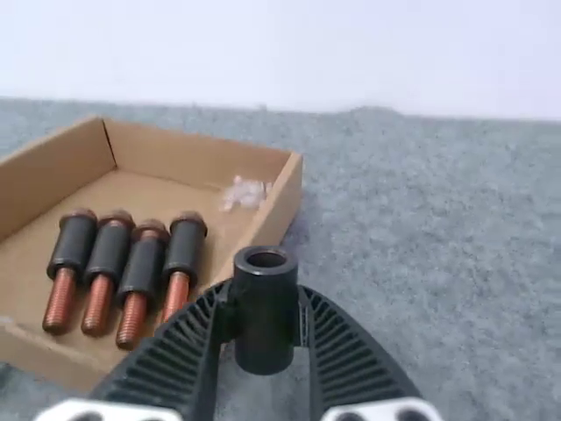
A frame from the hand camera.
1. length the black sleeve please
[cm] A rough figure will do. Spell it out.
four centimetres
2. For my lab report, what is the width of the black sleeve? [cm] A rough figure will do. Spell it out.
two centimetres
3. Which has more distance from the camera: the small white scrap or the cardboard box?
the small white scrap
4. What's the distance to the black sleeve from the camera position? [cm] A rough figure will do. Spell it out.
eleven centimetres
